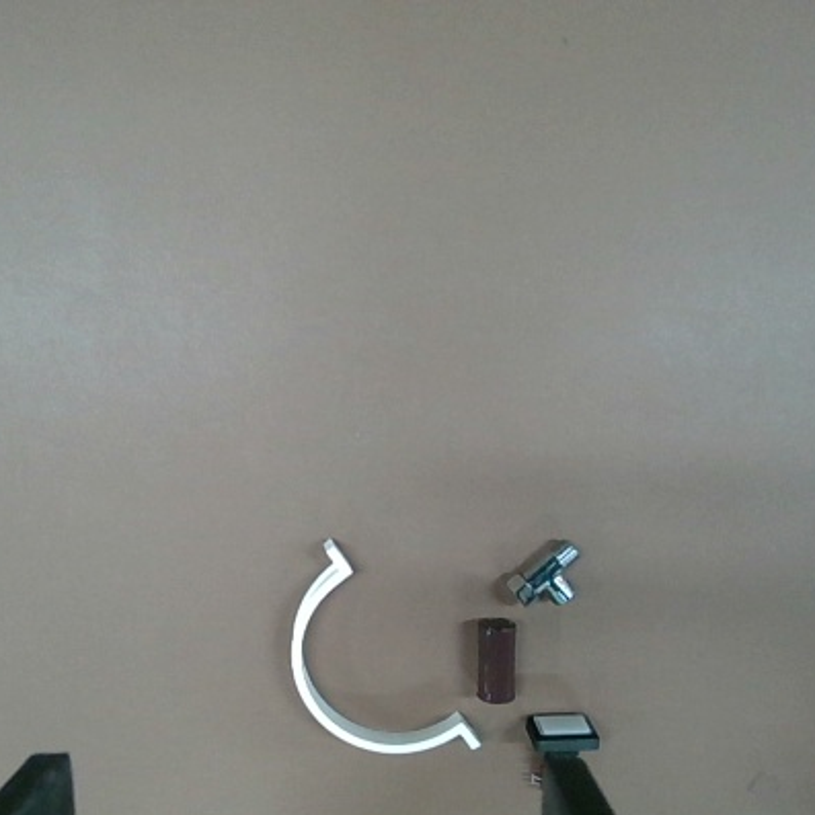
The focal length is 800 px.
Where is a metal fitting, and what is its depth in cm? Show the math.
Pixel: (540, 579)
Endpoints: (535, 559), (564, 602)
Apparent size = sqrt((564 - 535)^2 + (602 - 559)^2) = 52 px
Real size ≈ 4.1 cm
Distance from the camera = focal length * real size / apparent size = 800 * 4.1 / 52 = 63.1 cm
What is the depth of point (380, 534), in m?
0.62
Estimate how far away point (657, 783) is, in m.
0.66
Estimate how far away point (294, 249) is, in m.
0.58
